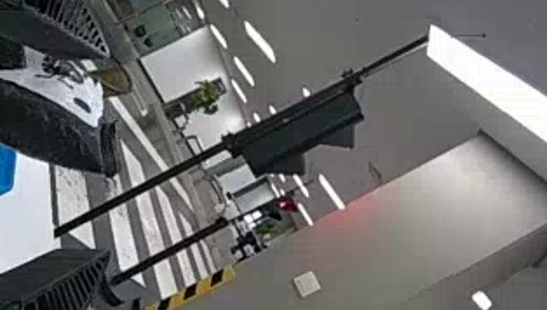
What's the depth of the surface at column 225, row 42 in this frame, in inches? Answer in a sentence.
The surface at column 225, row 42 has a depth from the camera of 301.9 inches.
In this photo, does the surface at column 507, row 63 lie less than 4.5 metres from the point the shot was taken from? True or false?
True.
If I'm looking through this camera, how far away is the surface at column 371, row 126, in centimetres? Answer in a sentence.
The surface at column 371, row 126 lies at roughly 426.6 centimetres from the camera.
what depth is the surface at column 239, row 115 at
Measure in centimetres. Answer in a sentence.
Looking through the camera, the surface at column 239, row 115 is about 765.5 centimetres away.
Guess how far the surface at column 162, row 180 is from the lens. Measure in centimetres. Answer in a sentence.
Relative to the camera, the surface at column 162, row 180 sits at a depth of 199.8 centimetres.
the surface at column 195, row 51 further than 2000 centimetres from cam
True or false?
False.
